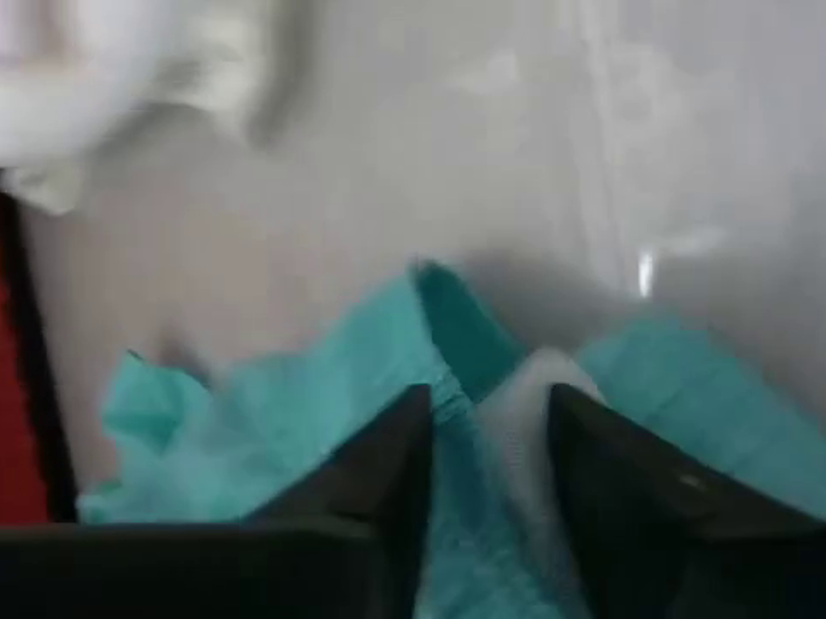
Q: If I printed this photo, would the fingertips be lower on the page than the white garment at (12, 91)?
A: Yes.
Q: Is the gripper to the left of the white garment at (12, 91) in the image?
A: No
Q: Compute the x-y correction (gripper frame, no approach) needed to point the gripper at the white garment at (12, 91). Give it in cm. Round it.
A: It's 20 centimeters left and 7 centimeters up in the gripper's frame.
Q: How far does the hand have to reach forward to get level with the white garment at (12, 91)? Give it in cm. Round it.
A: 17 centimeters along the approach axis.
